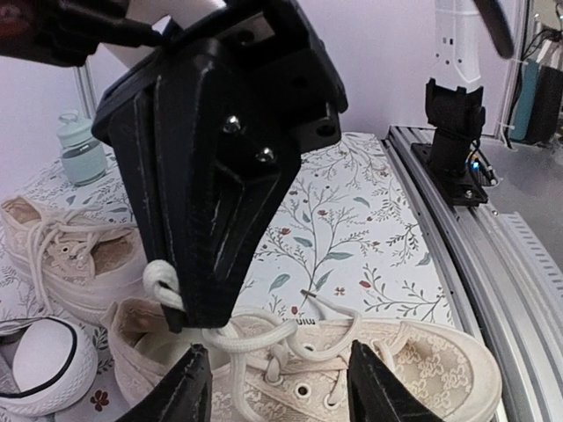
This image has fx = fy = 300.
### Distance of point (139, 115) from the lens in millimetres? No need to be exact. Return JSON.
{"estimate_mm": 87}

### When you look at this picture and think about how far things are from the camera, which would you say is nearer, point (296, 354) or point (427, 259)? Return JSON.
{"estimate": "point (296, 354)"}

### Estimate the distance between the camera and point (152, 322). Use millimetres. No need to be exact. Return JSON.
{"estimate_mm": 156}

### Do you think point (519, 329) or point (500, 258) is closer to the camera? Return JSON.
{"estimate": "point (519, 329)"}

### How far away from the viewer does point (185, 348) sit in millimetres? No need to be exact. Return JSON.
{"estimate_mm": 166}

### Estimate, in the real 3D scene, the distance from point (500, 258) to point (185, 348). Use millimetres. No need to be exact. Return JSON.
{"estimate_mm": 327}

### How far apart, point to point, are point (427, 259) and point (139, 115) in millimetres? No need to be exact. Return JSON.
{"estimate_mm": 292}

